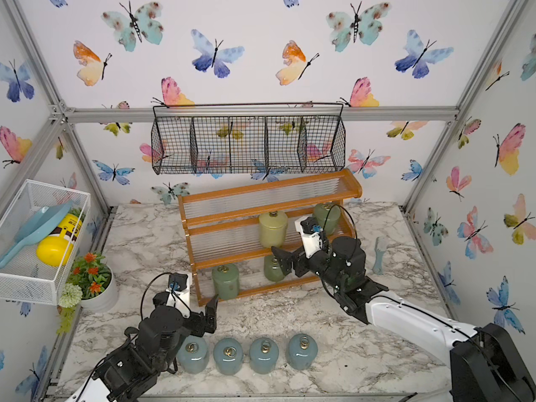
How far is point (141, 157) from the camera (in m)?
1.09
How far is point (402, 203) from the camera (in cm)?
126.5
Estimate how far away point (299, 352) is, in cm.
80.3
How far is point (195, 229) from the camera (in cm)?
94.5
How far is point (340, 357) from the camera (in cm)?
87.9
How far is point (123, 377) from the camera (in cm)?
52.4
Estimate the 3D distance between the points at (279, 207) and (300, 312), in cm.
33.9
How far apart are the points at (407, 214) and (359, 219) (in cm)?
22.5
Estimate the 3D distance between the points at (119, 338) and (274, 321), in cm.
44.9
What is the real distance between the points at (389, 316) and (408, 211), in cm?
82.1
